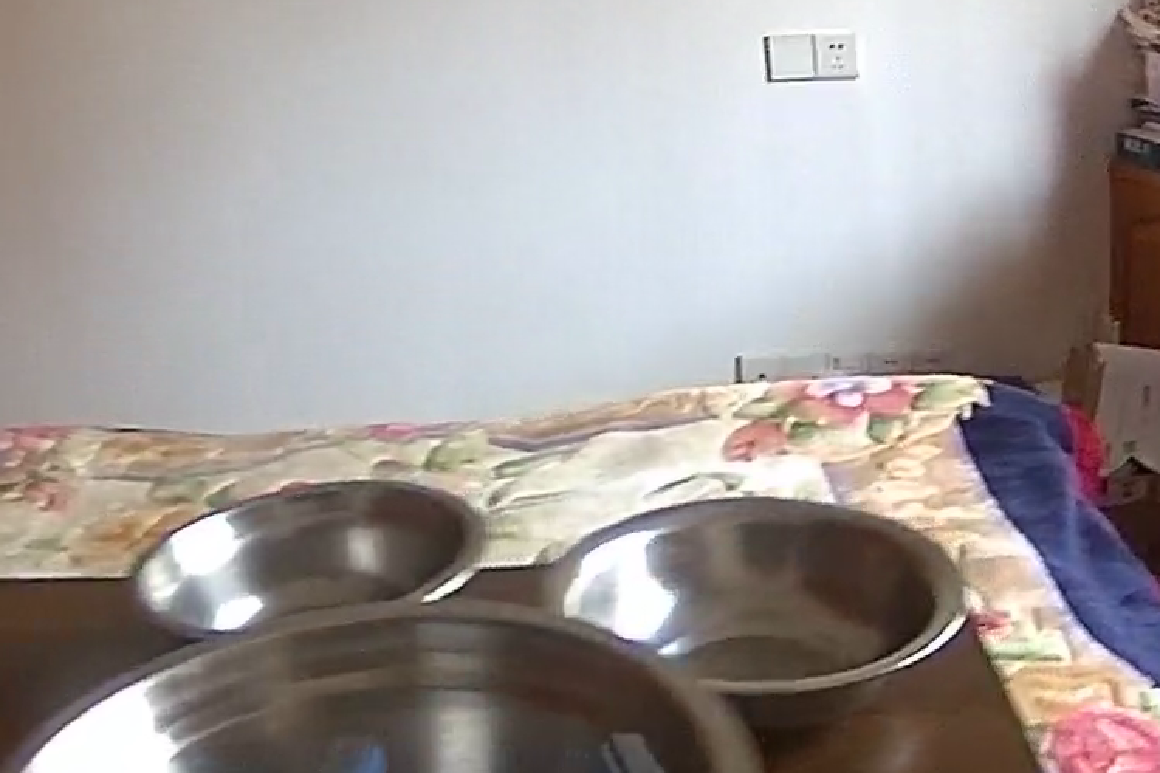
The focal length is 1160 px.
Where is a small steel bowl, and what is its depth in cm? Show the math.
Location: (287, 550)
Edge pixels: (133, 581), (481, 524)
Size in pixels = √((481 − 133)² + (581 − 524)²) = 353 px
Physical size ≈ 12.9 cm
Distance = focal length × physical size ÷ size in pixels = 1160 × 12.9 ÷ 353 = 42.4 cm
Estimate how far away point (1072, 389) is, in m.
1.96
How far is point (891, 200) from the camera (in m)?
2.01
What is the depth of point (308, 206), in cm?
214.2
